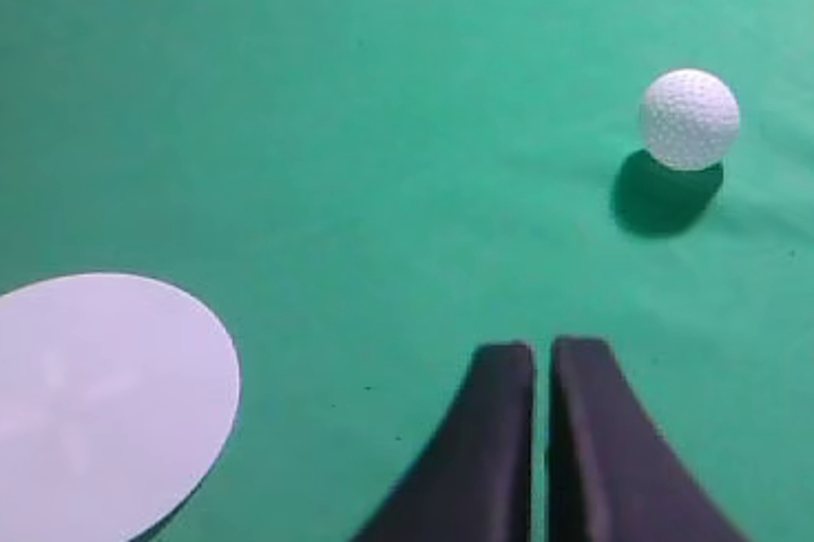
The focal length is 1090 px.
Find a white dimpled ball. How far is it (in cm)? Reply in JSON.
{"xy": [691, 118], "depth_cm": 41.8}
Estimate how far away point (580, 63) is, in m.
0.502
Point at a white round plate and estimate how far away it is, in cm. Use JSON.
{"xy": [56, 423], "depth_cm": 38.0}
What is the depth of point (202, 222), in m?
0.453
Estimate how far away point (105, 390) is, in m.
0.389
